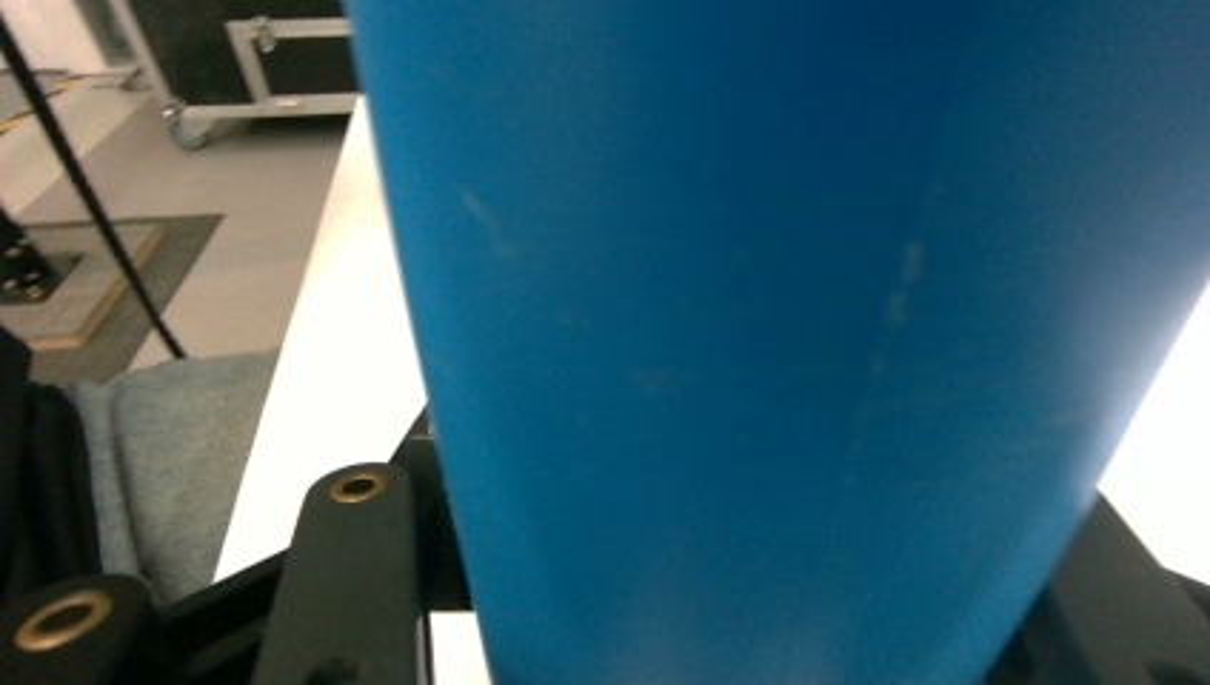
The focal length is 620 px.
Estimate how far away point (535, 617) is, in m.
0.066
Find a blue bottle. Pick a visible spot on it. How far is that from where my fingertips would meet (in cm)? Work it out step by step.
Where the fingertips would meet: at (652, 389), depth ~ 11.2 cm
Blue bottle: at (797, 329), depth ~ 4.1 cm
Ahead = object depth - fingertip depth = 4.1 - 11.2 = -7.1 cm
Right of the fingertips ~ 0.4 cm
Down from the fingertips ~ -0.9 cm
Distance = sqrt(ahead**2 + right**2 + down**2) = sqrt((-7.1)**2 + 0.4**2 + (-0.9)**2) = 7.2 cm
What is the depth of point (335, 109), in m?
1.645
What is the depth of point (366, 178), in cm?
36.6
